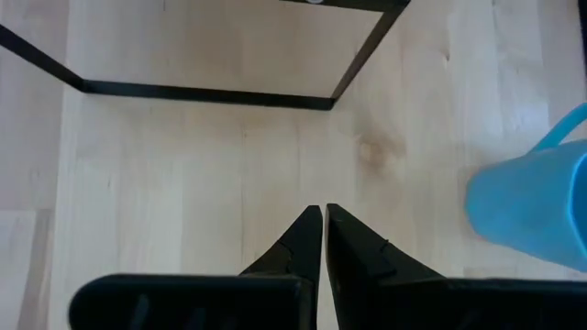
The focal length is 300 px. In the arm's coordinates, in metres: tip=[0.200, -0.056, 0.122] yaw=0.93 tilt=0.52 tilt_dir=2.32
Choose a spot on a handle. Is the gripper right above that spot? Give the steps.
Handle: pixel (571, 120)
Spot straight below the gripper: (292, 217)
Offset right in the image ≈ 0.202 m
Offset up in the image ≈ 0.070 m
Image right, in the arm's axes = (cos(yaw), sin(yaw)) = (cos(0.93), sin(0.93)) = (0.598, 0.802)
Image up, in the arm's axes = (-sin(yaw), cos(yaw)) = (-0.802, 0.598)
Move = offset right · image right + offset up · image up = 0.202 · (0.598, 0.802) + 0.070 · (-0.802, 0.598) = (0.065, 0.204) m
Goal = tip + move = (0.200, -0.056) + (0.065, 0.204) = (0.265, 0.148) m
Distance to move = √(0.065² + 0.204²) = 0.214 m
Lined up (within 0.02 m)? 0.214 ≥ 0.02, so no
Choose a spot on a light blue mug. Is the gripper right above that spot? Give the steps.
Light blue mug: pixel (526, 192)
Spot straight below the gripper: (292, 217)
Offset right in the image ≈ 0.147 m
Offset up in the image ≈ 0.015 m
Image right, in the arm's axes = (cos(yaw), sin(yaw)) = (cos(0.93), sin(0.93)) = (0.598, 0.802)
Image up, in the arm's axes = (-sin(yaw), cos(yaw)) = (-0.802, 0.598)
Move = offset right · image right + offset up · image up = 0.147 · (0.598, 0.802) + 0.015 · (-0.802, 0.598) = (0.076, 0.127) m
Goal = tip + move = (0.200, -0.056) + (0.076, 0.127) = (0.276, 0.071) m
Distance to move = √(0.076² + 0.127²) = 0.148 m
Lined up (within 0.02 m)? 0.148 ≥ 0.02, so no
